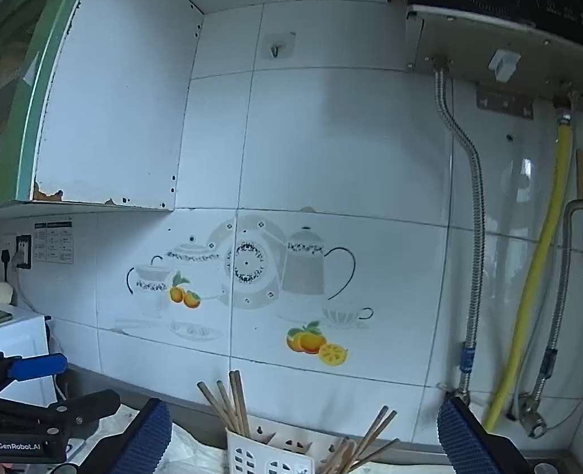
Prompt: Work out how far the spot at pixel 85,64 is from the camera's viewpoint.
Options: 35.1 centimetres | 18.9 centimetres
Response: 35.1 centimetres

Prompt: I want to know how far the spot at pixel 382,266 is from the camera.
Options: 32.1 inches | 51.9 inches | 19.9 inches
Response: 19.9 inches

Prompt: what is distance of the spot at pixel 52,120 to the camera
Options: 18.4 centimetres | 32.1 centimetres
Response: 32.1 centimetres

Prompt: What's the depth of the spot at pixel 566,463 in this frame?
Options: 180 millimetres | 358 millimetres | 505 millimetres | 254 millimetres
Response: 358 millimetres

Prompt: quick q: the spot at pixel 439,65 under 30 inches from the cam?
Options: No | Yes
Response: Yes

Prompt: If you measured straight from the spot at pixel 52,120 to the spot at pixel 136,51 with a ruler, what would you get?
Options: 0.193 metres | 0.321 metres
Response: 0.193 metres

